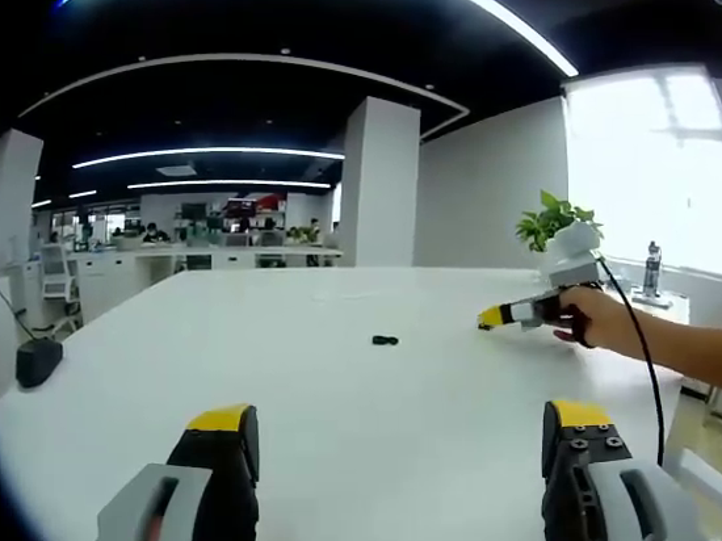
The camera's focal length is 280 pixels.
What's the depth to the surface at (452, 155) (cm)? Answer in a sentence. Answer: In camera coordinates, the surface at (452, 155) has a depth of 337.3 centimeters.
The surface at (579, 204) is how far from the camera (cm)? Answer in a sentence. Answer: The surface at (579, 204) appears at a camera distance of 188.6 centimeters.
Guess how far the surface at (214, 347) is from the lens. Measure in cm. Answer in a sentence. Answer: The surface at (214, 347) lies at roughly 27.7 centimeters from the camera.
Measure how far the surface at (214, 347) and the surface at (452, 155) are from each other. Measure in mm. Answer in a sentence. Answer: The surface at (214, 347) and the surface at (452, 155) sit about 3760 millimeters from each other.
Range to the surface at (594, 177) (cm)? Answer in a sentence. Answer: The range from the camera to the surface at (594, 177) is 171.4 centimeters.
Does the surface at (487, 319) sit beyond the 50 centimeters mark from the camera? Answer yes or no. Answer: no
